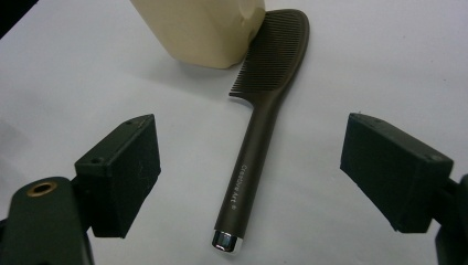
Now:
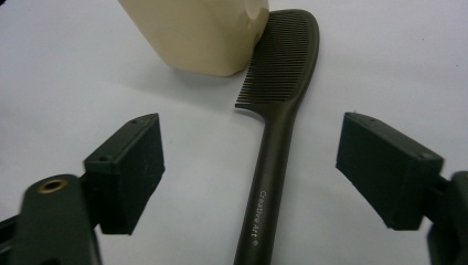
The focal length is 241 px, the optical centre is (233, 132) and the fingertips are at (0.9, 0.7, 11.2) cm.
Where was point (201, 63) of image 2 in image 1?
[201, 56]
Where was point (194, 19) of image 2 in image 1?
[192, 16]
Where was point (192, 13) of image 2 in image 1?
[190, 11]
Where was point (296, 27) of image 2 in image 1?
[289, 25]
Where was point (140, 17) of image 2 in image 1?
[148, 14]
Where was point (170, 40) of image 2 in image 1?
[173, 35]
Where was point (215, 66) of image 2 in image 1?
[213, 59]
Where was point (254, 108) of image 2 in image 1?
[245, 97]
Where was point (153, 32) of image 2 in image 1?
[159, 27]
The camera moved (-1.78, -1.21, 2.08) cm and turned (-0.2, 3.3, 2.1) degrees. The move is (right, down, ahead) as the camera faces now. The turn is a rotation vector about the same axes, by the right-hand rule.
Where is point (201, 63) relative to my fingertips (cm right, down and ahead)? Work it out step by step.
Same point in image 1: (201, 56)
Lens distortion: small
Corrected for the turn = (201, 56) rotated by (0.2, -3.3, -2.1) degrees = (184, 56)
Disparity in x = 184 - 201 = -17 px
Pixels from centre = 184 - 233 = -49 px
Depth = (focal length · move right - pixels from centre · move ahead) / disparity = (241 · (-1.78) - (-49) · 2.08) / (-17) = (-428.98 - (-101.92)) / (-17) = -327.06 / (-17) = 19.2 cm
Right of the camera = (x - centre x) · depth / focal length = (201 - 233) · 19.2 / 241 = -2.5 cm
Down from the camera = (y - centre y) · depth / focal length = (63 - 132) · 19.2 / 241 = -5.5 cm
Offset = (right, down, depth) - fingertips = (-2.5, -5.5, 19.2) - (0.9, 0.7, 11.2) = (-3.4, -6.2, 8.0) cm
Between the fingers? no
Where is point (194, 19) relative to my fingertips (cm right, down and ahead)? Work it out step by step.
Same point in image 1: (192, 16)
Lens distortion: small
Corrected for the turn = (192, 16) rotated by (0.2, -3.3, -2.1) degrees = (173, 15)
Disparity in x = 173 - 194 = -21 px
Pixels from centre = 173 - 233 = -60 px
Depth = (focal length · move right - pixels from centre · move ahead) / disparity = (241 · (-1.78) - (-60) · 2.08) / (-21) = (-428.98 - (-124.8)) / (-21) = -304.18 / (-21) = 14.5 cm
Right of the camera = (x - centre x) · depth / focal length = (194 - 233) · 14.5 / 241 = -2.3 cm
Down from the camera = (y - centre y) · depth / focal length = (19 - 132) · 14.5 / 241 = -6.8 cm
Offset = (right, down, depth) - fingertips = (-2.3, -6.8, 14.5) - (0.9, 0.7, 11.2) = (-3.2, -7.5, 3.3) cm
Between the fingers? no
